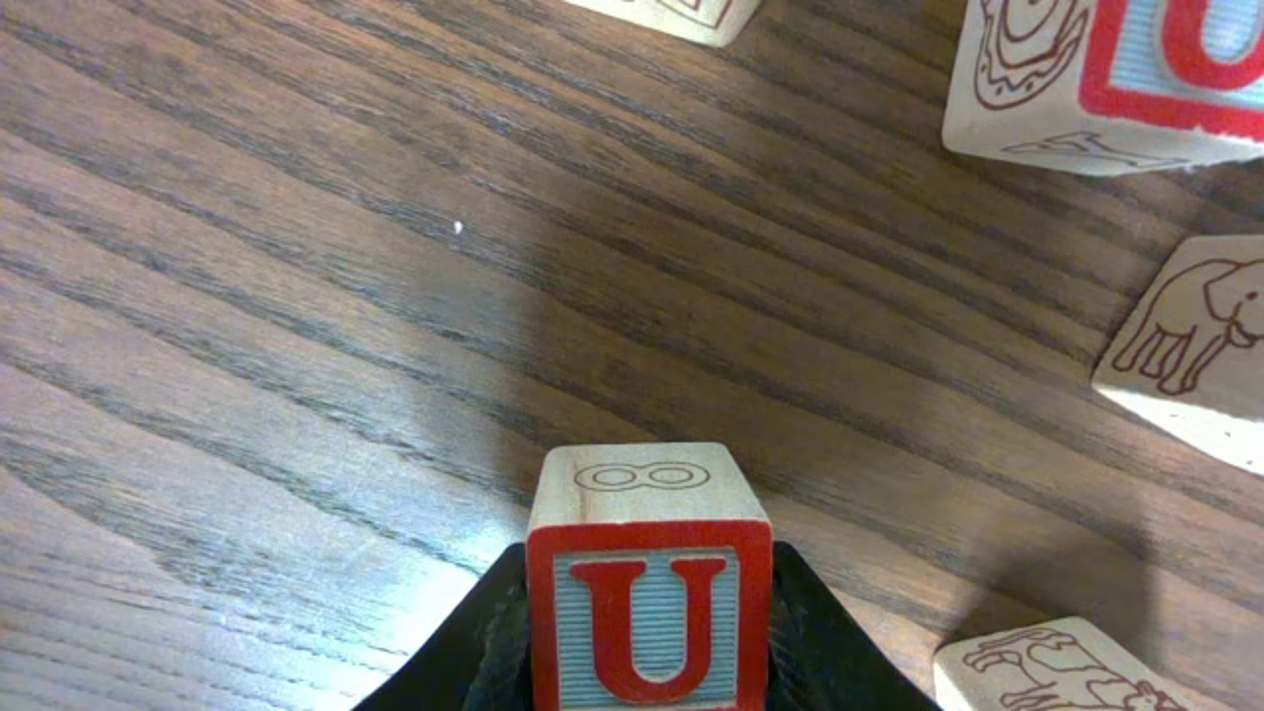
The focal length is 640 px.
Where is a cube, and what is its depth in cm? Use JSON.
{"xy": [652, 532], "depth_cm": 7.5}
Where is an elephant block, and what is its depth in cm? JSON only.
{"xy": [1182, 362], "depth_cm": 9.5}
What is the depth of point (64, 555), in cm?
10.5
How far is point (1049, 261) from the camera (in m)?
0.105
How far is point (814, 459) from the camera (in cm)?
10.9
